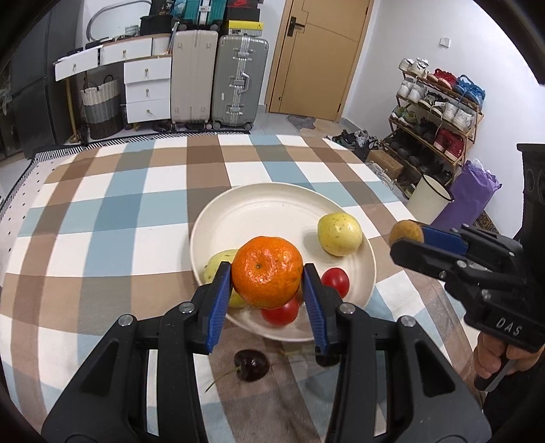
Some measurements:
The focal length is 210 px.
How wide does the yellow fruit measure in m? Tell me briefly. 0.055 m wide.
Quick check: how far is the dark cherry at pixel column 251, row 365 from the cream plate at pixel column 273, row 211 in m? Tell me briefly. Roughly 0.203 m.
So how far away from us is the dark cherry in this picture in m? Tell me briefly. Roughly 0.141 m.
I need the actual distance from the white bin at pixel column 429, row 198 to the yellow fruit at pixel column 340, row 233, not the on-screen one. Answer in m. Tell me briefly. About 1.215 m.
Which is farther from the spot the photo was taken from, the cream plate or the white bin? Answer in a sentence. My answer is the white bin.
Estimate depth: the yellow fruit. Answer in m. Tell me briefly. Approximately 0.234 m.
